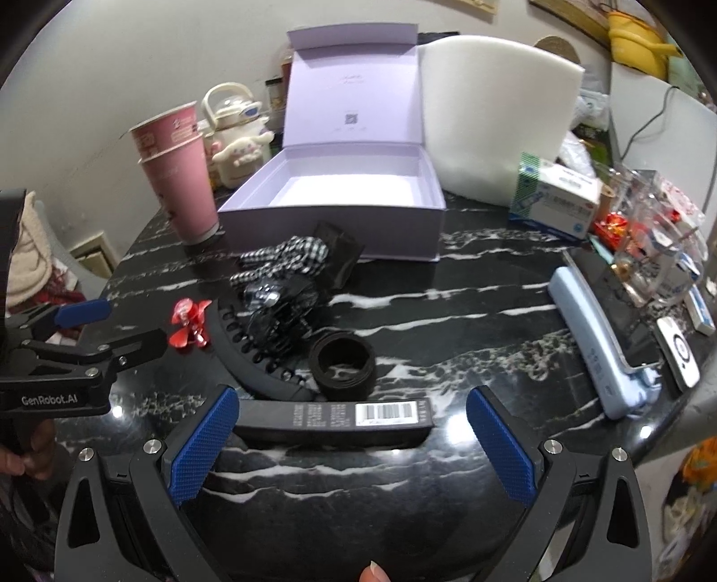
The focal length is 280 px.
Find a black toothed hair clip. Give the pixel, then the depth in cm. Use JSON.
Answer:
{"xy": [256, 354], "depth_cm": 17.9}

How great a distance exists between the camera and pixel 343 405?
0.470 feet

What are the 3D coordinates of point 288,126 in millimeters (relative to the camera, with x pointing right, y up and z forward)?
(-107, 297, 379)

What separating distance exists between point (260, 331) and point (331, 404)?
0.078 metres

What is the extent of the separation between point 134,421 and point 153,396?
3.0cm

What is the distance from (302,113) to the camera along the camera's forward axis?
37.1 centimetres

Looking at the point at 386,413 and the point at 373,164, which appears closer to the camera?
the point at 386,413

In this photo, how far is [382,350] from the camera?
0.648 feet

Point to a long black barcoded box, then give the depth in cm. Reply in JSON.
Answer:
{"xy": [334, 419], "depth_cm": 13.8}

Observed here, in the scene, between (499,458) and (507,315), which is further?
(507,315)

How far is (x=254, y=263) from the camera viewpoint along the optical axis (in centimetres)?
23.9

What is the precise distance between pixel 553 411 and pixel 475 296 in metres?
0.121

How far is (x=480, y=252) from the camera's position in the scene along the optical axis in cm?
27.1

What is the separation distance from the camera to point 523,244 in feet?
0.923

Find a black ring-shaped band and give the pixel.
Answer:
(343, 363)

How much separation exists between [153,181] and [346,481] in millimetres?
347

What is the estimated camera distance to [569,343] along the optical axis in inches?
7.29

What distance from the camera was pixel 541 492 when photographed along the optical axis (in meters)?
0.046

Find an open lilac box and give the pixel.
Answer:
[350,202]

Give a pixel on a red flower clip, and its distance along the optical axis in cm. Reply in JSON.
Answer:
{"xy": [188, 325], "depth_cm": 20.4}

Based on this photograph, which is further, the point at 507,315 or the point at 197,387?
the point at 507,315

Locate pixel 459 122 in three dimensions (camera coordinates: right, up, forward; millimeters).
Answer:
(146, 253, 299)

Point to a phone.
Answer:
[601,340]
